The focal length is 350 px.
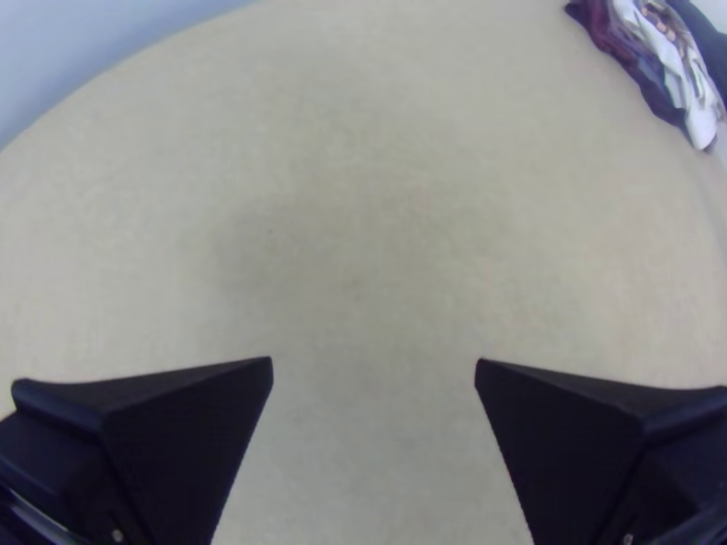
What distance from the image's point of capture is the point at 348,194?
23.0 centimetres

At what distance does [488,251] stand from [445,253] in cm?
3.3

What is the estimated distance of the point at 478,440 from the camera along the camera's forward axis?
201 mm

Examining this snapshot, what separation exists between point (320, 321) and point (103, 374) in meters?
0.15

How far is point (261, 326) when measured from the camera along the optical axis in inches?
7.88

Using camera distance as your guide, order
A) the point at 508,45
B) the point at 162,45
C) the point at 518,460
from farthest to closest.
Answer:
the point at 508,45, the point at 162,45, the point at 518,460

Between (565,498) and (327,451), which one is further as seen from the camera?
(327,451)

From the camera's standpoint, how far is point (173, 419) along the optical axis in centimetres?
5.6

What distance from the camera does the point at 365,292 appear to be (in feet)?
0.70

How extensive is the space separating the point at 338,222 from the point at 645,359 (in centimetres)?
30.0

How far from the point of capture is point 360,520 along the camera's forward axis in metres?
0.18

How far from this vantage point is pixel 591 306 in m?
0.24

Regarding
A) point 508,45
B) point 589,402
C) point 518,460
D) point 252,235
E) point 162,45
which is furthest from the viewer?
point 508,45

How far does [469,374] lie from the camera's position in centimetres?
21.1

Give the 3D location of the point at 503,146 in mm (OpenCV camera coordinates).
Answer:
(117, -107, 264)

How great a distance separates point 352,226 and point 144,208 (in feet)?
0.48

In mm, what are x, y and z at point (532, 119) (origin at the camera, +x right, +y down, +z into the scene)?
(160, -147, 281)

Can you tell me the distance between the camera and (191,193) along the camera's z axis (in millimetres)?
214

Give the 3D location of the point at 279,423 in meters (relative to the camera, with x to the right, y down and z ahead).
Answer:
(-0.050, 0.088, 0.187)

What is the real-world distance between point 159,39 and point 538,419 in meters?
0.41

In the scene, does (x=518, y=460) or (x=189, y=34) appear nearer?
(x=518, y=460)

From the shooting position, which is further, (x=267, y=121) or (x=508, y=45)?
(x=508, y=45)

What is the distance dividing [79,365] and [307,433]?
6.48 inches
